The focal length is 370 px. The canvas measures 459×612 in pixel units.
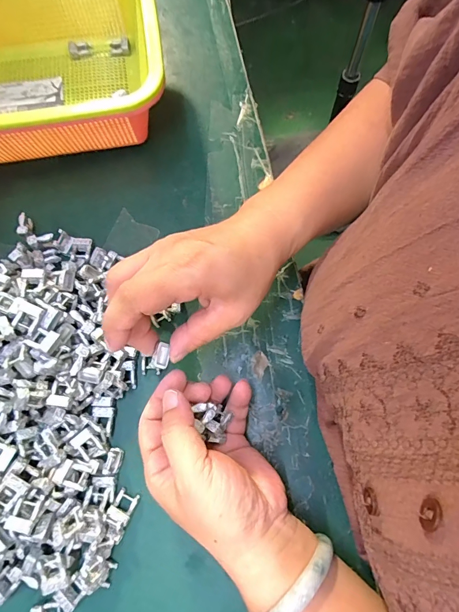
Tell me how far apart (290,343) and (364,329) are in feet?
0.393

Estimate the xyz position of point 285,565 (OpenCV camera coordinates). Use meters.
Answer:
(0.031, 0.144, 0.205)

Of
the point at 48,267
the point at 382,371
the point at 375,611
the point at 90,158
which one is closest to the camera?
the point at 382,371

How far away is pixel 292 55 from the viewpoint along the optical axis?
146.0 cm

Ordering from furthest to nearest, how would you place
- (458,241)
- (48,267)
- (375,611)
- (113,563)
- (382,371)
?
(48,267) → (113,563) → (375,611) → (382,371) → (458,241)

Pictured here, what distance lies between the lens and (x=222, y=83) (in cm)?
38.3

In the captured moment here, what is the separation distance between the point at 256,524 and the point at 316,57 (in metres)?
1.683

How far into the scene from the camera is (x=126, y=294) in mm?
196

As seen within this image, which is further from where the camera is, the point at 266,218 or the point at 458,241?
the point at 266,218

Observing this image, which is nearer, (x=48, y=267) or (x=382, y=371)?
(x=382, y=371)

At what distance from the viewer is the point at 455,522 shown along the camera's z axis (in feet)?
0.464

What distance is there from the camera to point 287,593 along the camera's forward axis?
0.646 feet

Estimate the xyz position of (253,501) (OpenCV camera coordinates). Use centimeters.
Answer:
(1.4, 11.0, 20.9)

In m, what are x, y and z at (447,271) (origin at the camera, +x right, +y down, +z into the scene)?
(0.093, -0.015, 0.157)

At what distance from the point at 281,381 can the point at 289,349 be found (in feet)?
0.089

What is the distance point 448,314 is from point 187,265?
0.128 meters

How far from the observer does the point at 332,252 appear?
0.822ft

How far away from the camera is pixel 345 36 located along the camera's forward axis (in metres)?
1.365

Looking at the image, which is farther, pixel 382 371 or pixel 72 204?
pixel 72 204

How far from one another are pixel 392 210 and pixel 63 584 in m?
0.308

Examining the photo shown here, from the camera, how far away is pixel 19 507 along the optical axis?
247 mm

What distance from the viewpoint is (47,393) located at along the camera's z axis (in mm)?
268

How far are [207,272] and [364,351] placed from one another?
0.305ft
